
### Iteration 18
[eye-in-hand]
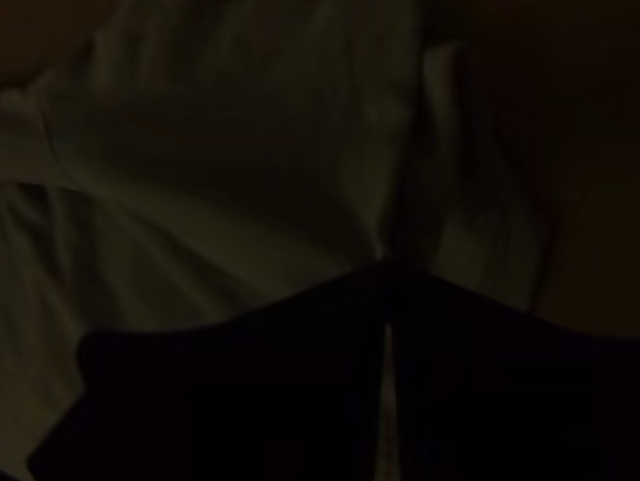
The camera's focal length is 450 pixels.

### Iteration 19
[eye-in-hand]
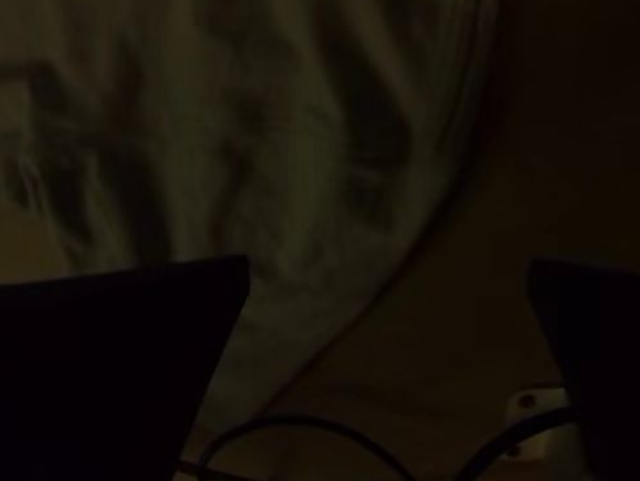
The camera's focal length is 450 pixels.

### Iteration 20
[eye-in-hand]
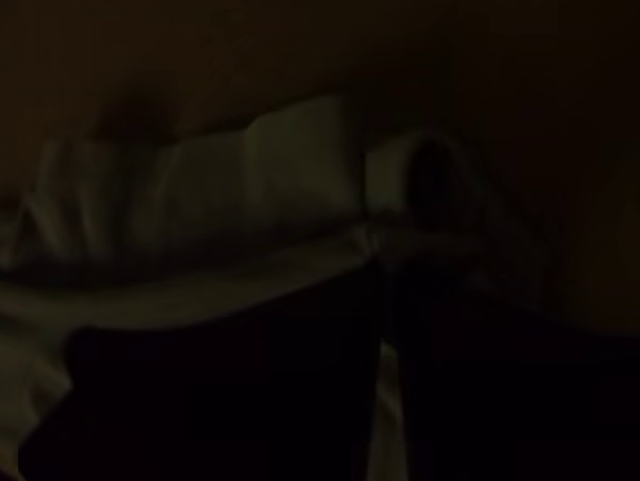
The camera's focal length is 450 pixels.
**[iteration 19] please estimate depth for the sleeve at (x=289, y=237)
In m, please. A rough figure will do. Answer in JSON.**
{"result_m": 0.17}

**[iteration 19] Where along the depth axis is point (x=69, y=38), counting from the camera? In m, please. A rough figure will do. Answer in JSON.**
{"result_m": 0.16}

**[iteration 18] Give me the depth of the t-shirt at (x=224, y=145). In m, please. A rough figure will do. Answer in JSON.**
{"result_m": 0.16}

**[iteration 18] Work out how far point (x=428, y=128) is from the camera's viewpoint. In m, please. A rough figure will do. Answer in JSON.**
{"result_m": 0.14}

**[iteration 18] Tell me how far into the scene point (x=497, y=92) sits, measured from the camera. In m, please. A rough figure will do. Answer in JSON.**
{"result_m": 0.16}

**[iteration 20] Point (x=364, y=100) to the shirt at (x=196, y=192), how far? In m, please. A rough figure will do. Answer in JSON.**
{"result_m": 0.07}

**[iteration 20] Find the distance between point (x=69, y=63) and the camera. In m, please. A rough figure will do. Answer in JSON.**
{"result_m": 0.21}

